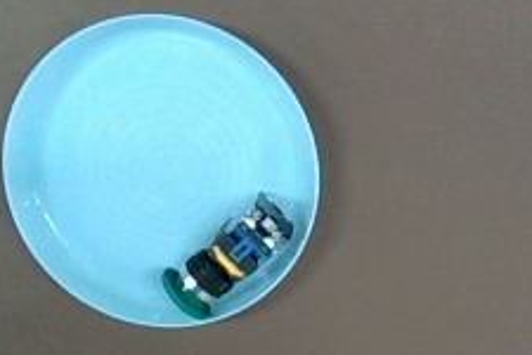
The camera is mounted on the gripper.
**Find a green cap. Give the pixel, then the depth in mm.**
(x=237, y=259), 531 mm

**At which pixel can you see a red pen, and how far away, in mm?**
The camera can't see the red pen from here.

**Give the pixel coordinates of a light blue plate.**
(x=117, y=147)

